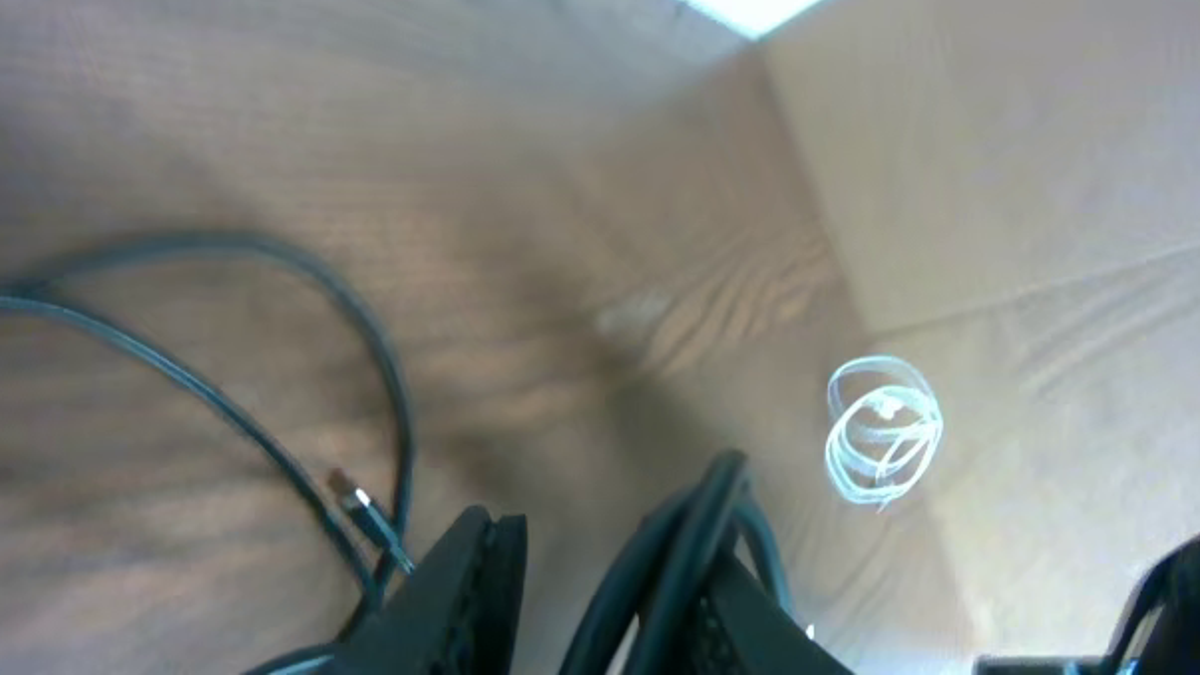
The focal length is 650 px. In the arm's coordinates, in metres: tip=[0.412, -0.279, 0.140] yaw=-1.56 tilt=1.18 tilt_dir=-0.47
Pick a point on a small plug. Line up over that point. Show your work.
Small plug: pixel (367, 516)
Going straight down, the gripper lands at: (186, 602)
Gap right in the picture ≈ 0.053 m
Gap up in the picture ≈ 0.032 m
Picture right, in the arm's axes = (cos(yaw), sin(yaw)) = (cos(-1.56), sin(-1.56)) = (0.011, -1.000)
Picture up, in the arm's axes = (-sin(yaw), cos(yaw)) = (1.000, 0.011)
Move = gap right × picture right + gap up × picture up = 0.053 × (0.011, -1.000) + 0.032 × (1.000, 0.011) = (0.033, -0.053) m
Target = tip + move = (0.412, -0.279) + (0.033, -0.053) = (0.445, -0.332) m
Distance to move = √(0.033² + (-0.053)²) = 0.062 m
Lined up before moving (within 0.02 m)? 0.062 ≥ 0.02, so no
